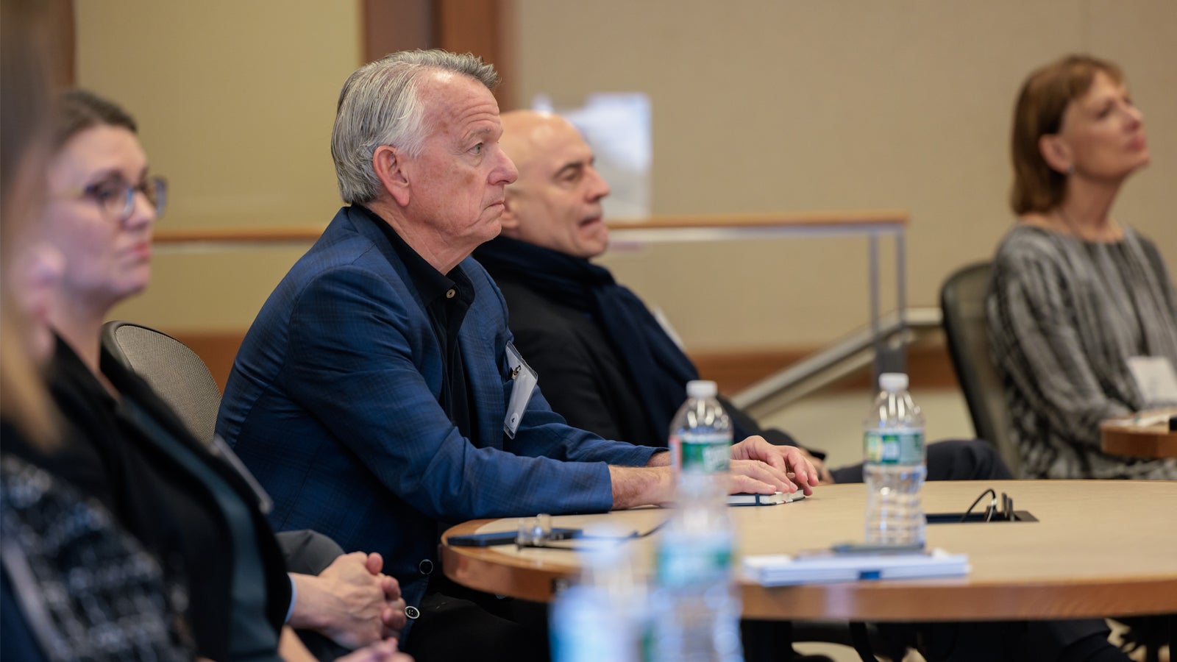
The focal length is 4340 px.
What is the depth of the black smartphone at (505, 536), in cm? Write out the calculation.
Edge pixels: (447, 542), (580, 531)
Real size across the line of sight ≈ 11.6 cm
Size in the image = √((580 − 447)² + (542 − 531)²) = 133 px
Distance from the camera = focal length × real size / size in the image = 4340 × 11.6 / 133 = 378.5 cm
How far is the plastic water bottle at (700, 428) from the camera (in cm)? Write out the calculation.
Edge pixels: (700, 380), (700, 474)
Real size across the line of sight ≈ 8.2 cm
Size in the image = 474 − 380 = 94 px
Distance from the camera = focal length × real size / size in the image = 4340 × 8.2 / 94 = 378.6 cm
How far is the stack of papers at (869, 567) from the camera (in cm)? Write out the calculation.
Edge pixels: (742, 571), (968, 563)
Real size across the line of sight ≈ 18.7 cm
Size in the image = √((968 − 742)² + (571 − 563)²) = 226 px
Distance from the camera = focal length × real size / size in the image = 4340 × 18.7 / 226 = 359.1 cm
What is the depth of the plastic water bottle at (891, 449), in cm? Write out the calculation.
Edge pixels: (895, 373), (894, 546)
Real size across the line of sight ≈ 15.1 cm
Size in the image = √((895 − 894)² + (546 − 373)²) = 173 px
Distance from the camera = focal length × real size / size in the image = 4340 × 15.1 / 173 = 378.8 cm
